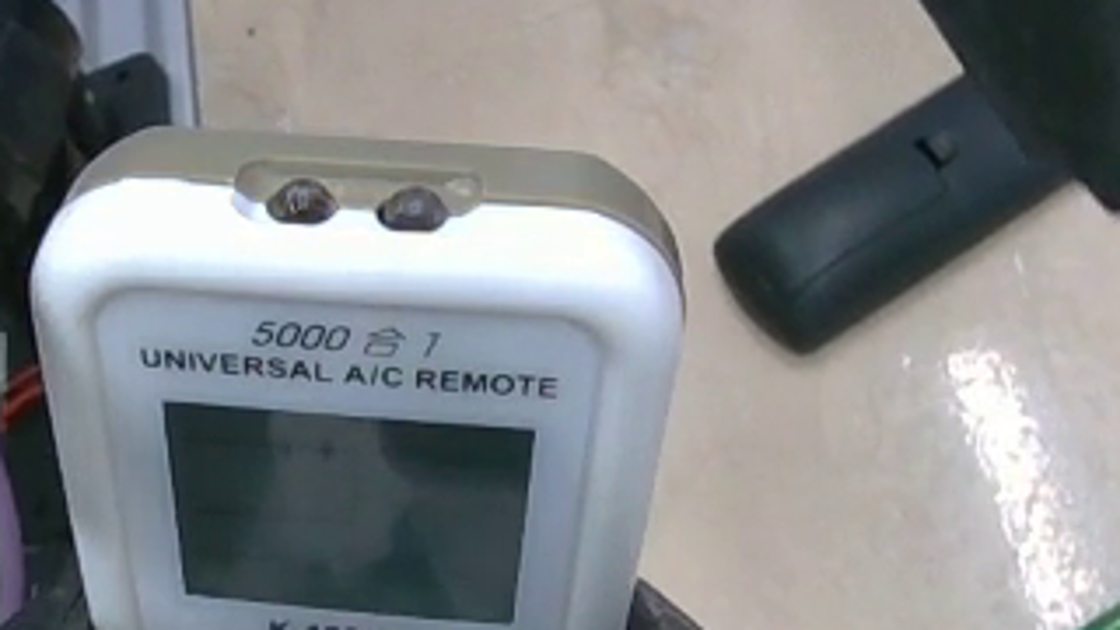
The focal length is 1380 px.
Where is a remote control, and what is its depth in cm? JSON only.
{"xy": [358, 379], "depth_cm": 10.2}
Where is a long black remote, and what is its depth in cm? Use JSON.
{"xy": [932, 180], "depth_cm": 38.8}
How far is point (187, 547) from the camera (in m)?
0.115
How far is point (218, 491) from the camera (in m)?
0.110
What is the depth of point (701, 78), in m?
0.455
